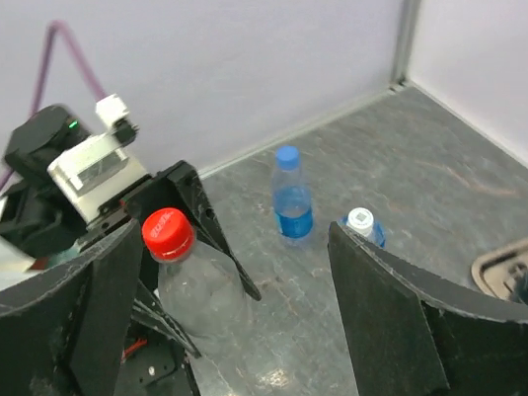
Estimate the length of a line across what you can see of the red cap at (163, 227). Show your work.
Physical span ≈ 3.1 cm
Edges: (153, 213), (181, 254)
Apparent span = √((181 − 153)² + (254 − 213)²) = 50 px
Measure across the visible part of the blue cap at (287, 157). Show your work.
Physical span ≈ 3.5 cm
Edges: (287, 145), (287, 170)
Apparent span = 170 − 145 = 25 px
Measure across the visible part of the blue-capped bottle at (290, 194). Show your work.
Physical span ≈ 5.6 cm
Edges: (272, 198), (308, 192)
Apparent span = √((308 − 272)² + (198 − 192)²) = 36 px
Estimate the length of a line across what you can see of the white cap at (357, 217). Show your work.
Physical span ≈ 3.2 cm
Edges: (349, 212), (372, 227)
Apparent span = √((372 − 349)² + (227 − 212)²) = 27 px
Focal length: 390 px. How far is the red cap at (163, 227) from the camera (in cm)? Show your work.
Distance = focal length × physical span / apparent span = 390 × 3.1 / 50 = 24.2 cm
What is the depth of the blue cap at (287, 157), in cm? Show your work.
Distance = focal length × physical span / apparent span = 390 × 3.5 / 25 = 54.6 cm
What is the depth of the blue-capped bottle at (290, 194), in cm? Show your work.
Distance = focal length × physical span / apparent span = 390 × 5.6 / 36 = 60.7 cm
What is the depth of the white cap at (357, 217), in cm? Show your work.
Distance = focal length × physical span / apparent span = 390 × 3.2 / 27 = 46.2 cm
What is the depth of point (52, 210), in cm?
36.8
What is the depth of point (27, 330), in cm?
6.8
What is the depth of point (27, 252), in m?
0.385
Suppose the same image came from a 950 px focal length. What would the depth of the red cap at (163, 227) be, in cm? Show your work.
Distance = focal length × physical span / apparent span = 950 × 3.1 / 50 = 58.9 cm
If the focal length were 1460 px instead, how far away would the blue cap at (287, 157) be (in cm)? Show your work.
Distance = focal length × physical span / apparent span = 1460 × 3.5 / 25 = 204.4 cm
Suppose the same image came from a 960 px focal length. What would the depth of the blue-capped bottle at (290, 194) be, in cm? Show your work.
Distance = focal length × physical span / apparent span = 960 × 5.6 / 36 = 149.3 cm
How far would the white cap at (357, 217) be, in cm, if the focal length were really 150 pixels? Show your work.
Distance = focal length × physical span / apparent span = 150 × 3.2 / 27 = 17.8 cm
